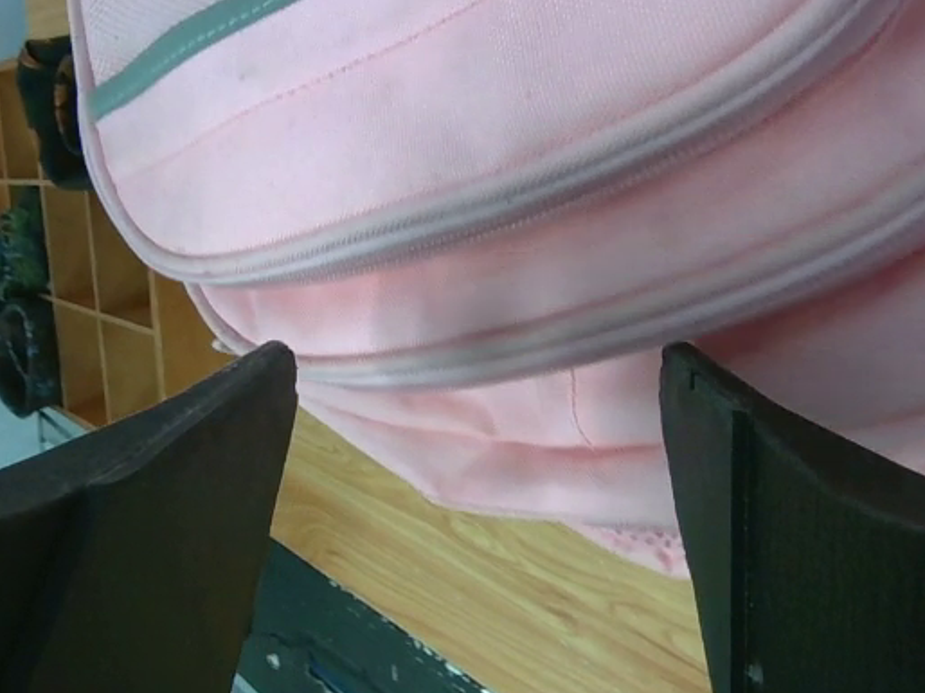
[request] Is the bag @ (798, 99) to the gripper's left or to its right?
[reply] right
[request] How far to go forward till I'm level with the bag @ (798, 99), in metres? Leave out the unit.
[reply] 0.012
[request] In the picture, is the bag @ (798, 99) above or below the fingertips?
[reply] above
